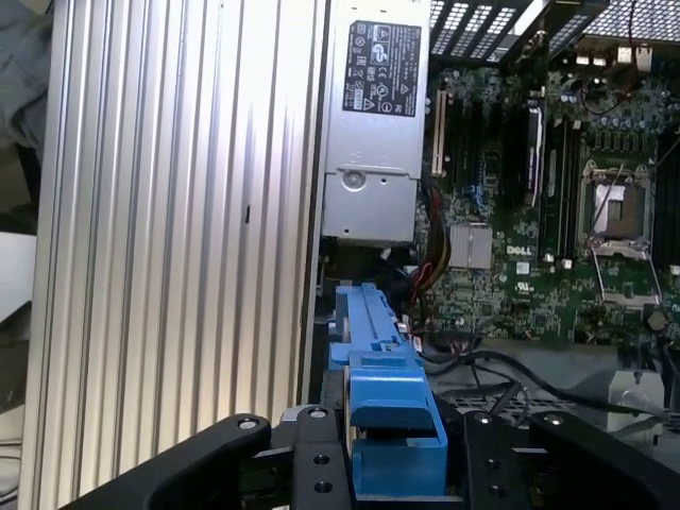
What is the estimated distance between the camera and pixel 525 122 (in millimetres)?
379

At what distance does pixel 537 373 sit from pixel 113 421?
456 millimetres

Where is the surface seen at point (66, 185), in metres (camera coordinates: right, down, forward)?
(-0.298, -0.082, 0.455)

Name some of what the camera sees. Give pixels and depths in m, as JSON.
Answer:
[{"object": "motherboard", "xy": [542, 211], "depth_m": 0.440}, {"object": "grey box", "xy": [372, 118], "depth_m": 0.289}]

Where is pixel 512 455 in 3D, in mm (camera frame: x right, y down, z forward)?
(38, 42, 90)

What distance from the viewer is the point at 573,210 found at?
1.441ft

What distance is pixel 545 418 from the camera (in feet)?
0.360

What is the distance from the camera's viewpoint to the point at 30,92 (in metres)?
0.620

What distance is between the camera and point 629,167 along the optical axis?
0.447 metres

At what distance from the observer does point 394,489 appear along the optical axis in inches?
4.08

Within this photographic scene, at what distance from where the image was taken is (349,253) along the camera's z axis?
1.139 ft

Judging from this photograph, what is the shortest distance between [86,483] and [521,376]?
0.475 meters

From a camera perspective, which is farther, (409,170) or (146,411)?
(146,411)

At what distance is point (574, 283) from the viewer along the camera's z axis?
1.453 ft

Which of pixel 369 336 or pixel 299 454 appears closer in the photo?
pixel 299 454

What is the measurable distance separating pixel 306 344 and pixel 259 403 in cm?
20.8

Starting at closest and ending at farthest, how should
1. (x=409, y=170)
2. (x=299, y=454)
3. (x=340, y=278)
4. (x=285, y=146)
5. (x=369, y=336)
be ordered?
(x=299, y=454) < (x=369, y=336) < (x=409, y=170) < (x=340, y=278) < (x=285, y=146)

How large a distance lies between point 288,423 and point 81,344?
0.427 meters
